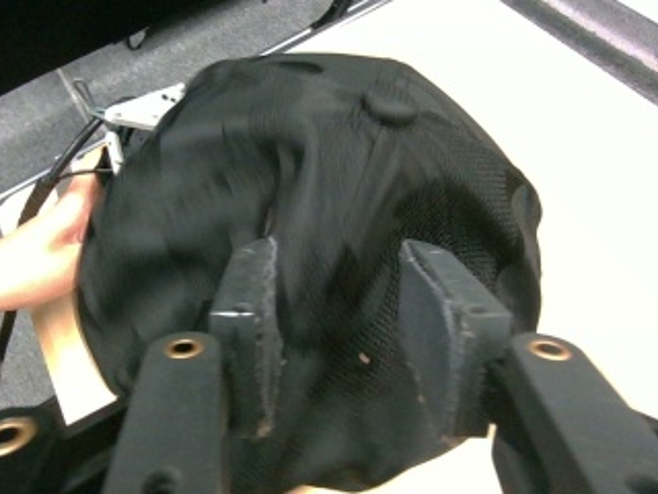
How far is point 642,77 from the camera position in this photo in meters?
1.272

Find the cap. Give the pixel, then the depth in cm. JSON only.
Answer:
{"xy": [317, 206], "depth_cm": 11.7}

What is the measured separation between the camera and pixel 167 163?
0.142m

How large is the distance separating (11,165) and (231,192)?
4.567 ft

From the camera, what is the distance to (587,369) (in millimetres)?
65

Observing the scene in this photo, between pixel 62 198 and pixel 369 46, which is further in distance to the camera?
pixel 369 46

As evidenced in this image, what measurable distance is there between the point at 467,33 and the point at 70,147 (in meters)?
0.436

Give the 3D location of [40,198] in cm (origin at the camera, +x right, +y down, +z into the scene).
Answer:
(-22.1, -3.7, 32.6)

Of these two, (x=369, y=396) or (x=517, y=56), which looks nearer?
(x=369, y=396)

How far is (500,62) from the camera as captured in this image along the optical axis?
49.5 centimetres

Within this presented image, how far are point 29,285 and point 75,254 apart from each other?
0.037 meters

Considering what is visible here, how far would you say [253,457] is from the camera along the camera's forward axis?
0.378 ft

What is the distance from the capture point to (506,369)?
2.67 inches

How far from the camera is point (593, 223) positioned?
15.70 inches

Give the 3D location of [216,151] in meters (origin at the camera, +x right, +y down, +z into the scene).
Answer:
(-0.034, -0.029, 0.134)

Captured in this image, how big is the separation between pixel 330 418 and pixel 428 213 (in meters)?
0.067

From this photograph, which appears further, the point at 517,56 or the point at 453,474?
the point at 517,56

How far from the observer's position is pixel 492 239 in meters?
0.141
